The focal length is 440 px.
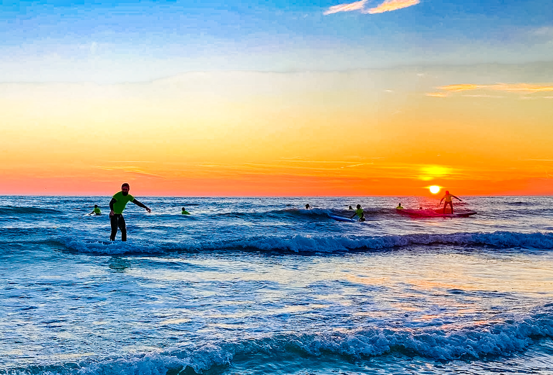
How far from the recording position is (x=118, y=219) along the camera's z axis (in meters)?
14.7

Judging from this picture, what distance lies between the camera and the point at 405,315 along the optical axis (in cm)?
647

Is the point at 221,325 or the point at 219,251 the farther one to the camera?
the point at 219,251

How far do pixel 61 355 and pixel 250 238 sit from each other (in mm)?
12664

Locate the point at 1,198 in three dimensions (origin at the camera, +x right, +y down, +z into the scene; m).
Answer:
(-43.82, 1.74, 70.31)

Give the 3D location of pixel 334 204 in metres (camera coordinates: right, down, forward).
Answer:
(8.65, 2.55, 65.62)

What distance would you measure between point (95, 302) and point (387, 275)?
6349 mm

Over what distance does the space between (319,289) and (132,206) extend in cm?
4000

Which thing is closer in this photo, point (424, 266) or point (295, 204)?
point (424, 266)

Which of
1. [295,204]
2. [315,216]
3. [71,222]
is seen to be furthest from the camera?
[295,204]

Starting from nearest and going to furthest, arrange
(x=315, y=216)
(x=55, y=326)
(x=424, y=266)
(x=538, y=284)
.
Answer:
(x=55, y=326), (x=538, y=284), (x=424, y=266), (x=315, y=216)

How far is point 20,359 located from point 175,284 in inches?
172

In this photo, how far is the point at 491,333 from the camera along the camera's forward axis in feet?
18.1

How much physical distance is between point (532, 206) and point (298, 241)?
5587cm

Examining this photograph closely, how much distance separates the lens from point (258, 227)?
89.3ft

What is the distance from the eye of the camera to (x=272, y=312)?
21.8 ft

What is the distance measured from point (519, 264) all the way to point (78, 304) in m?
11.4

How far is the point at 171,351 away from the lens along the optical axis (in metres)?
4.80

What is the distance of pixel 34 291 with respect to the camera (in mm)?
8156

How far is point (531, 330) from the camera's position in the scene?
226 inches

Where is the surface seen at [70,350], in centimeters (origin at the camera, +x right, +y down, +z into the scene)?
(-232, 184, 497)

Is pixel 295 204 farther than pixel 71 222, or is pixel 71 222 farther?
pixel 295 204

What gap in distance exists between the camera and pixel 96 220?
28.9 m
